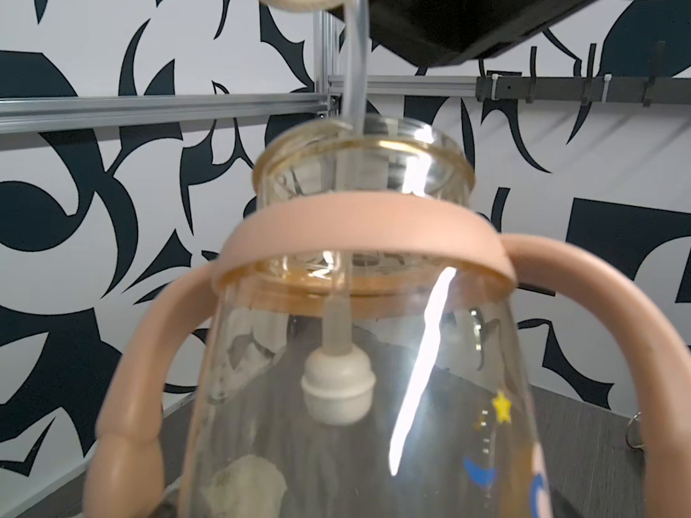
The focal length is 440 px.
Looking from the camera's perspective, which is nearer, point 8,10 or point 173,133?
point 8,10

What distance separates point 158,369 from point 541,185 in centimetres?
72.6

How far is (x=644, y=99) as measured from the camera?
583 mm

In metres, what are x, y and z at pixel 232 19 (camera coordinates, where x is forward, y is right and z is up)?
(0.684, -0.172, 0.344)

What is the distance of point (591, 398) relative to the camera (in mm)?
752

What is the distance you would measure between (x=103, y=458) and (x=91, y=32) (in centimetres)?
57.5

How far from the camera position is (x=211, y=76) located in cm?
66.8

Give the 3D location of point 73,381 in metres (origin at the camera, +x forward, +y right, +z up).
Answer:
(0.564, -0.345, -0.146)

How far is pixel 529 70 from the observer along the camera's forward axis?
2.203ft

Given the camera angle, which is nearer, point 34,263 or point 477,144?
point 34,263

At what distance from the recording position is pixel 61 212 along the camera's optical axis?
523 mm

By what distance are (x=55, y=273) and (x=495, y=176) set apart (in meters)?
0.655

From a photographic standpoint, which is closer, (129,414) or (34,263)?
(129,414)

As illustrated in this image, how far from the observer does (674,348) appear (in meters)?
0.077

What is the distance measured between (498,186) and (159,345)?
73.2 cm

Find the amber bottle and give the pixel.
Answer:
[361,501]

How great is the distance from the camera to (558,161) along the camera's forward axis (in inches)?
27.10

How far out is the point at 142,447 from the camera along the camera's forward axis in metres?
0.088
